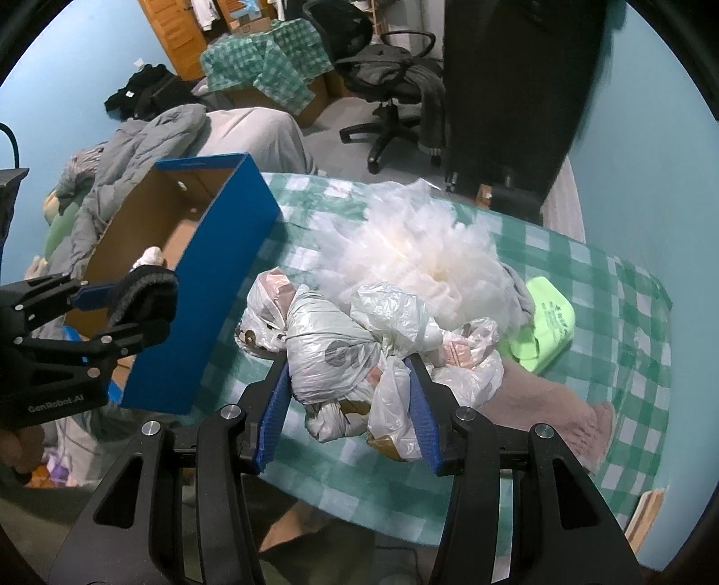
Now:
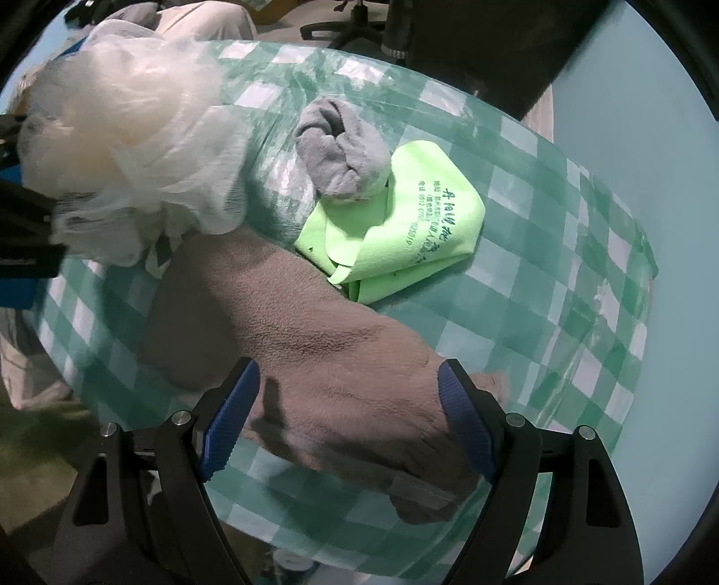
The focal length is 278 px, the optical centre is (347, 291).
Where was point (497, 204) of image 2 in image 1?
[577, 304]
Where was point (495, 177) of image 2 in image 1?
[574, 288]
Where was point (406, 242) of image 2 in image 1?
[553, 342]
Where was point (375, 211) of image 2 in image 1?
[528, 327]
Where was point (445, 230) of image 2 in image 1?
[565, 331]
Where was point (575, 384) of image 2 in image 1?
[633, 393]
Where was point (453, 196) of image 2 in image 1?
[559, 309]
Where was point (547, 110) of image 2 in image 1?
[568, 182]
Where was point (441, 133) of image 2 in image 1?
[543, 267]
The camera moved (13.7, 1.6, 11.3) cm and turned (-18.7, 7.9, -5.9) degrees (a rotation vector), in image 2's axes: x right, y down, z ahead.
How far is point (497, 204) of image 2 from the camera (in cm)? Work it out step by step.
Match in image 1: (577, 304)
Lens distortion: too large to triangulate
Depth by eye ≈ 16.4 cm
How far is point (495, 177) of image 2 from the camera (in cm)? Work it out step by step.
Match in image 1: (574, 288)
Lens distortion: too large to triangulate
Depth by eye ≈ 16.6 cm
